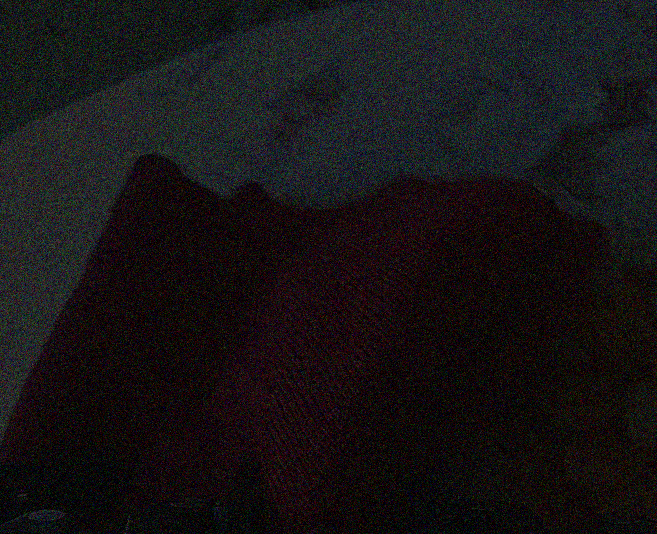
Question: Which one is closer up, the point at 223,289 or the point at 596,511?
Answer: point at 596,511

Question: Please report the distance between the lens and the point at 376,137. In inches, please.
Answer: 12.5

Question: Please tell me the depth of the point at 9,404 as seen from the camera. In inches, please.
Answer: 13.8

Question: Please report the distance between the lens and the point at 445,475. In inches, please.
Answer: 6.6

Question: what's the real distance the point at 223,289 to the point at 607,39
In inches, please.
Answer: 8.2

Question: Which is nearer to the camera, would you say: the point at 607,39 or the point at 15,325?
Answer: point at 607,39

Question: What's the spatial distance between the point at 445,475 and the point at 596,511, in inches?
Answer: 1.7

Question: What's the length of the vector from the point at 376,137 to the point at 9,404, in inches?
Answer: 10.4

